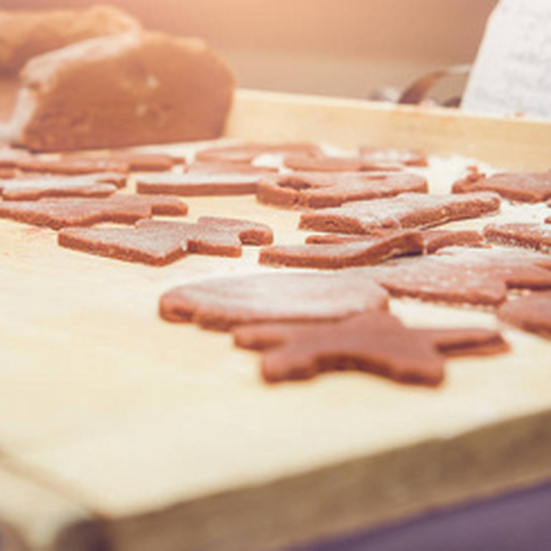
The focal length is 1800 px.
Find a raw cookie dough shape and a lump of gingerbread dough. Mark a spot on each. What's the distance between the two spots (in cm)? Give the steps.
Raw cookie dough shape: pixel (364, 348), depth ≈ 50.7 cm
Lump of gingerbread dough: pixel (123, 93), depth ≈ 93.5 cm
Offset across the image ≈ 13.2 cm
Depth offset = 93.5 − 50.7 = 42.8 cm
Distance = √(offset across the image² + depth offset²) = √(13.2² + 42.8²) = 44.8 cm
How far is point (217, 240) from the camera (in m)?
0.632
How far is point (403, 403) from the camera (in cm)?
48.7
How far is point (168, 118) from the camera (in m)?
0.955
